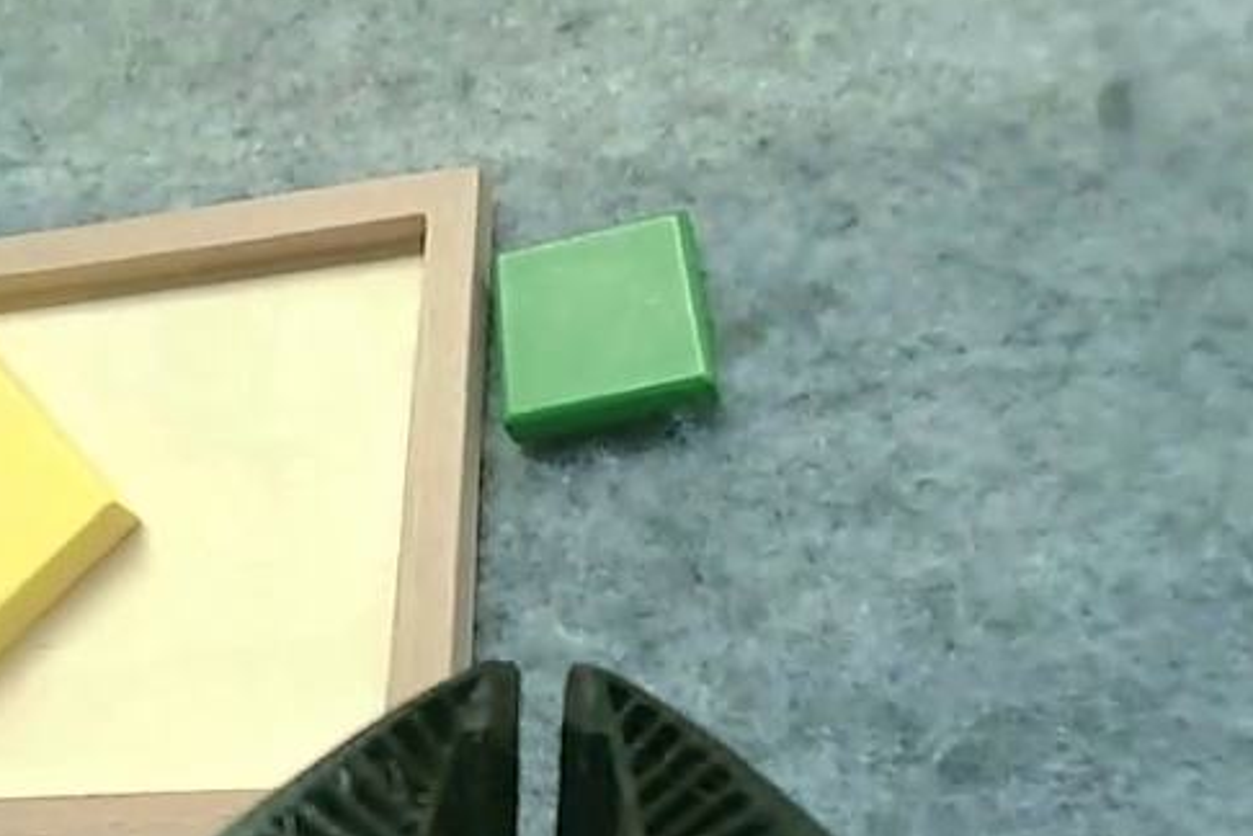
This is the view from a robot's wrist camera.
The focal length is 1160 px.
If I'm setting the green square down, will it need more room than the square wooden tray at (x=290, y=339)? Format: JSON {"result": "no"}
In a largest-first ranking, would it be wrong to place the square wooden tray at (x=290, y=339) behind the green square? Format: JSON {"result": "yes"}
